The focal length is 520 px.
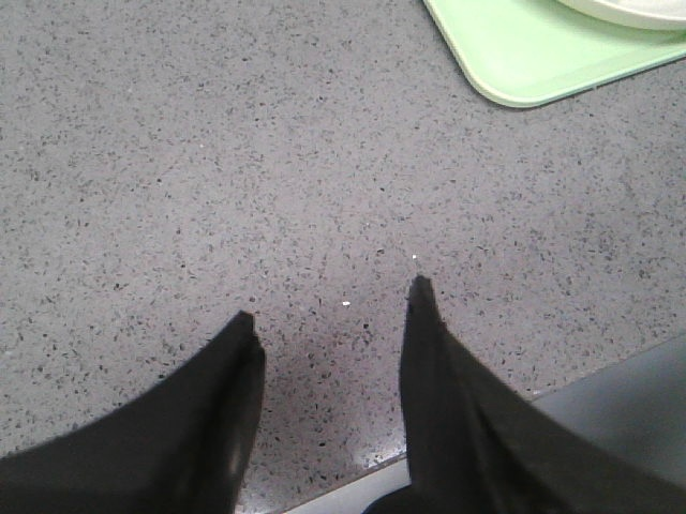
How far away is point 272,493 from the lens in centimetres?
23.9

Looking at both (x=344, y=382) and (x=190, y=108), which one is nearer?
(x=344, y=382)

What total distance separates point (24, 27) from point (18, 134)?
3.04 inches

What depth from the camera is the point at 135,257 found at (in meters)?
0.276

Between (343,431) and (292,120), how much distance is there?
0.175 metres

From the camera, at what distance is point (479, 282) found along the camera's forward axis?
0.283 meters

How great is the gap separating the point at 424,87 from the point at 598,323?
0.555ft

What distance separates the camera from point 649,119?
1.079ft

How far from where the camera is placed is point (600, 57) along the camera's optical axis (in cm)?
34.0

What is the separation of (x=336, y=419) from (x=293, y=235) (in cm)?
9.7

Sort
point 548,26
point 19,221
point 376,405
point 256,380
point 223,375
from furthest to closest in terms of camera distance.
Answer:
point 548,26, point 19,221, point 376,405, point 256,380, point 223,375

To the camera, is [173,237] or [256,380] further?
[173,237]

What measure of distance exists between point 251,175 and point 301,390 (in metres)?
0.121

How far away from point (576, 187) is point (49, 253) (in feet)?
0.955

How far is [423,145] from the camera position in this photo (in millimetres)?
312

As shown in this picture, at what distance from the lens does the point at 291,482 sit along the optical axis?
24.1 centimetres

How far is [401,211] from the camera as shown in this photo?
29.6 cm

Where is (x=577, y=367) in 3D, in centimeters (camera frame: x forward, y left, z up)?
(26.9, -11.8, -6.8)

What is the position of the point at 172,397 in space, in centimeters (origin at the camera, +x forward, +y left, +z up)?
(8.0, 2.6, -2.5)

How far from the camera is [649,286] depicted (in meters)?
0.288

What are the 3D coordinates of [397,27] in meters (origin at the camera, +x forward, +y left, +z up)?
(0.344, -0.035, 0.134)

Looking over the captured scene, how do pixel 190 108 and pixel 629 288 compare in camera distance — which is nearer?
pixel 629 288

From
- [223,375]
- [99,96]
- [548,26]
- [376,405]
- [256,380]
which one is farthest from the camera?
[548,26]
